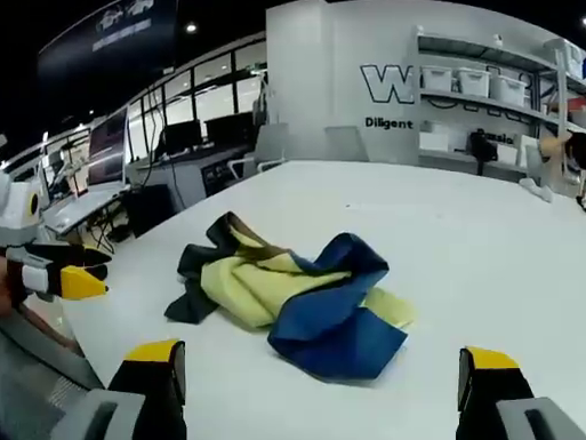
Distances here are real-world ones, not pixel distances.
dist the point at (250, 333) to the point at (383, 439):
185mm
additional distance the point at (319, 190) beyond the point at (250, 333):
476mm
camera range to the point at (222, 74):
3366mm
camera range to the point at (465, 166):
1866mm
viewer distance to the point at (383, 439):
123mm
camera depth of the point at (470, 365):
64mm
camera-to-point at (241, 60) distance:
3136mm
